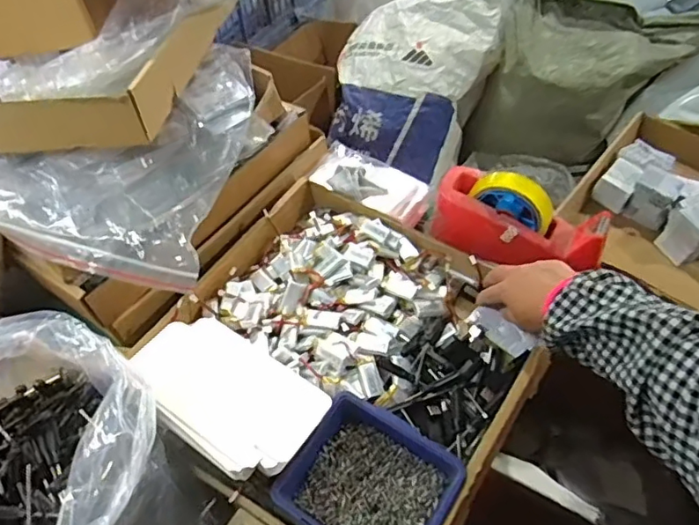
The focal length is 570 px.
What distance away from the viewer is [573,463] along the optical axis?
114.5 cm

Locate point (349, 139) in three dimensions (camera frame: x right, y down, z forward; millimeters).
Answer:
(1, -303, 1400)

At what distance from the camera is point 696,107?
128.5 cm

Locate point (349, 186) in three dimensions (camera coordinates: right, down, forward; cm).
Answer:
(-0.1, -10.0, 74.4)

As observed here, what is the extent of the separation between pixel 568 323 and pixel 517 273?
104 mm

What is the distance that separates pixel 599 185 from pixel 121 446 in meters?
0.838

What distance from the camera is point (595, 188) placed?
0.965 m

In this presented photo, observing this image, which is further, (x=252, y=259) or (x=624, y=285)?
(x=252, y=259)

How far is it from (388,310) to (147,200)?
11.34 inches

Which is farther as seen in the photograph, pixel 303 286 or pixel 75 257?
pixel 303 286

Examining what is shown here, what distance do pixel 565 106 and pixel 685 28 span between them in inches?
11.96

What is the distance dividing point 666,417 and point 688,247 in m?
0.568

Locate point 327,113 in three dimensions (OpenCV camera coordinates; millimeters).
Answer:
(-59, -395, 1506)

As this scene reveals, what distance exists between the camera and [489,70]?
146.1cm

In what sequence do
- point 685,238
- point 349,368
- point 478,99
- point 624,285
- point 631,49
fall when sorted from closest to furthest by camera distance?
point 624,285, point 349,368, point 685,238, point 631,49, point 478,99

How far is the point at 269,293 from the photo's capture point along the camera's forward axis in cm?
67.2

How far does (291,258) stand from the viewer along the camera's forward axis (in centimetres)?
68.3

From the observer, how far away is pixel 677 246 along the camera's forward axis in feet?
2.881

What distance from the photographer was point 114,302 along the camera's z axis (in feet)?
2.203

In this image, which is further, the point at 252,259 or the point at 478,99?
the point at 478,99

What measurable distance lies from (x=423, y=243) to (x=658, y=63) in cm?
100.8

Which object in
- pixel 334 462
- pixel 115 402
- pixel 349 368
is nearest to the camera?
pixel 115 402

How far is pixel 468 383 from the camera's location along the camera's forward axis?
23.79 inches
